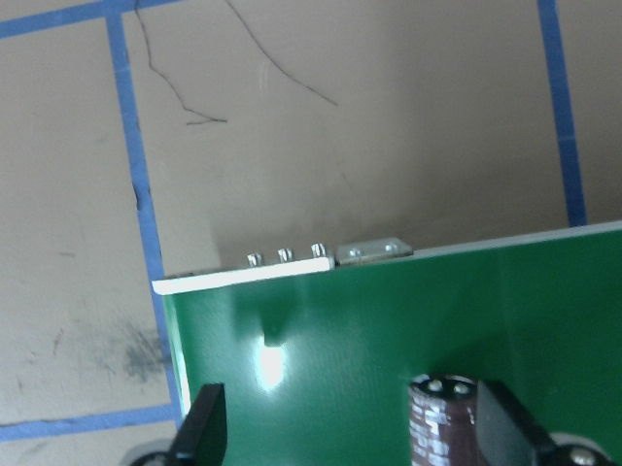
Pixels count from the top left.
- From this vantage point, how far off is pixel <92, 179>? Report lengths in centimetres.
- 26.8 centimetres
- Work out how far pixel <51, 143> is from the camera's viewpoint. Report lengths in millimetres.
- 269 millimetres
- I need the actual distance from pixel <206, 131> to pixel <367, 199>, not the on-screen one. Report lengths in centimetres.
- 10.2 centimetres
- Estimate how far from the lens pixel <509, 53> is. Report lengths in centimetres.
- 24.8 centimetres
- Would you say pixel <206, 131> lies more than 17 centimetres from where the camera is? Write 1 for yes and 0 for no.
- 1
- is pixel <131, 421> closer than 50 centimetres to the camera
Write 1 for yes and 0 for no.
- 1
